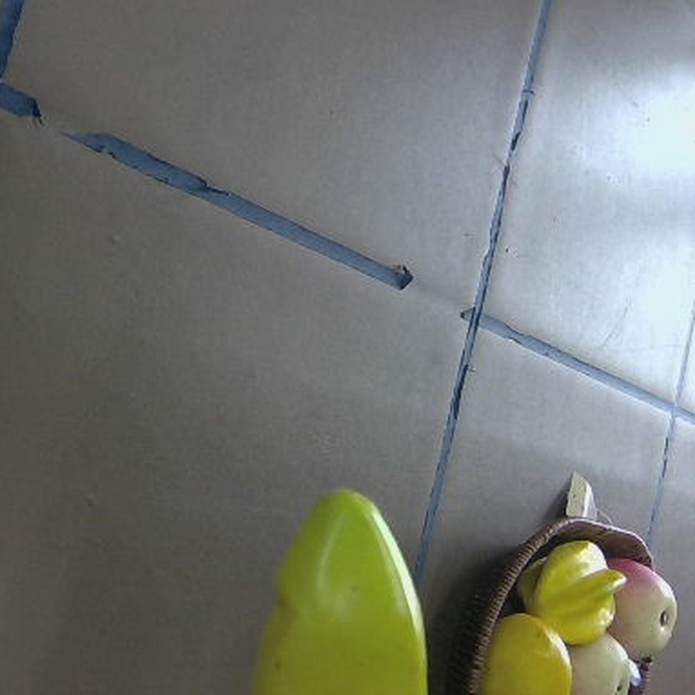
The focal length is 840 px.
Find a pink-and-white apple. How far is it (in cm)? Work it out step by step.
Location: (646, 601)
Endpoints: (642, 567), (642, 657)
Size in pixels = 657 - 567 = 90 px
Actual size ≈ 7.1 cm
Distance from the camera = focal length * actual size / size in pixels = 840 * 7.1 / 90 = 66.3 cm
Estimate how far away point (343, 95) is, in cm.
49.8
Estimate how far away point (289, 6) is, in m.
0.463
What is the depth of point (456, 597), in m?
0.625
